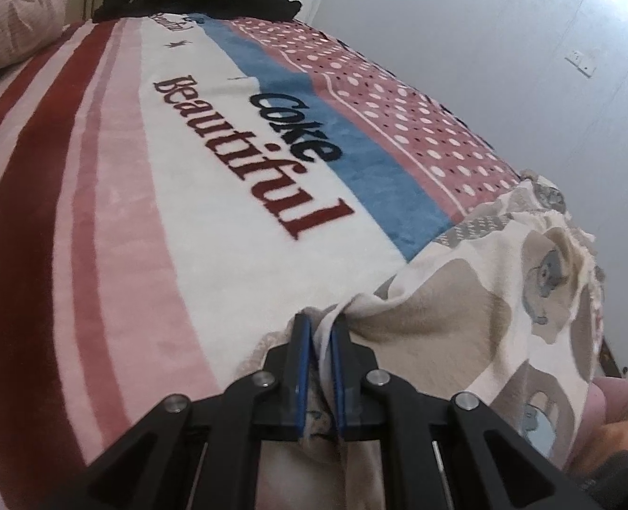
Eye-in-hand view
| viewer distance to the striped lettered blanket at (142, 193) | 165 millimeters. |
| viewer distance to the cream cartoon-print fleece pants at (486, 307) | 131 millimeters. |
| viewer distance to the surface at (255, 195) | 192 millimeters. |
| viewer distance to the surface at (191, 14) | 556 millimeters. |
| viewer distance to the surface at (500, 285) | 137 millimeters. |
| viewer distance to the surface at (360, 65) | 498 millimeters. |
